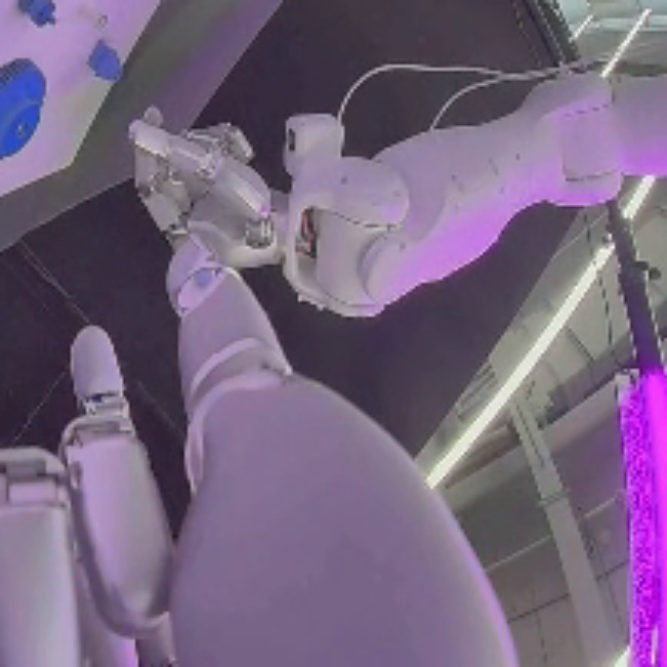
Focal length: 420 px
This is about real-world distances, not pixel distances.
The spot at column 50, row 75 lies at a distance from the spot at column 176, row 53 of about 0.233 m.
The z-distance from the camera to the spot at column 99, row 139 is 0.402 m.
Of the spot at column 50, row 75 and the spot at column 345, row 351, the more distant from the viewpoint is the spot at column 345, row 351.
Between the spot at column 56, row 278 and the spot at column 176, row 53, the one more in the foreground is the spot at column 176, row 53.
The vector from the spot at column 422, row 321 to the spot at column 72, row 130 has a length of 1.134 m.
